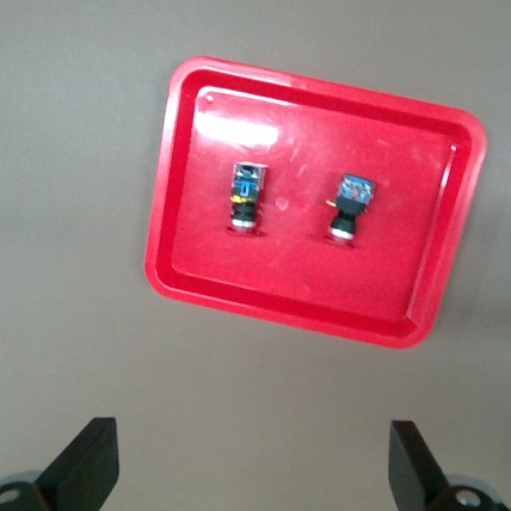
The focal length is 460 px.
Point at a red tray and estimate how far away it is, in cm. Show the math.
Position in the image: (373, 291)
Endpoints: (157, 171), (460, 235)
Size in pixels = √((460 - 157)² + (235 - 171)²) = 310 px
True size ≈ 33.3 cm
Distance from the camera = focal length × true size / size in pixels = 460 × 33.3 / 310 = 49.4 cm
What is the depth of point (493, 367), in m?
0.559
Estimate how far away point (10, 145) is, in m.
0.533
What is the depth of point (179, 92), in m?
0.479
